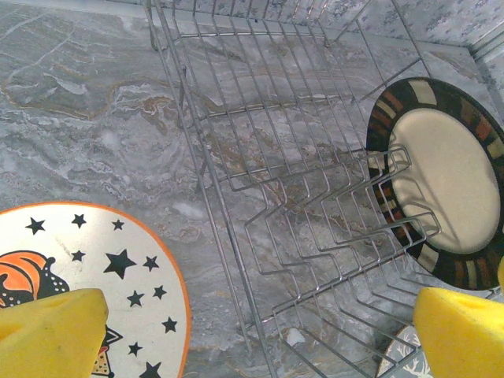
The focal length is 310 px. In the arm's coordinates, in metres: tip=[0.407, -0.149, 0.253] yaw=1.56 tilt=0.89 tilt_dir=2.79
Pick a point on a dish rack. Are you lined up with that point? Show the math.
Dish rack: at (277, 82)
Where the gripper would land if it went straight down: (172, 309)
Offset right in the image ≈ 0.119 m
Offset up in the image ≈ 0.300 m
Image right, in the arm's axes = (cos(yaw), sin(yaw)) = (cos(1.56), sin(1.56)) = (0.011, 1.000)
Image up, in the arm's axes = (-sin(yaw), cos(yaw)) = (-1.000, 0.011)
Move = offset right * image right + offset up * image up = 0.119 * (0.011, 1.000) + 0.300 * (-1.000, 0.011) = (-0.299, 0.122) m
Target = tip + move = (0.407, -0.149) + (-0.299, 0.122) = (0.108, -0.027) m
Length of the move = sqrt((-0.299)^2 + 0.122^2) = 0.323 m
Lined up (within 0.02 m)? 0.323 >= 0.02, so no
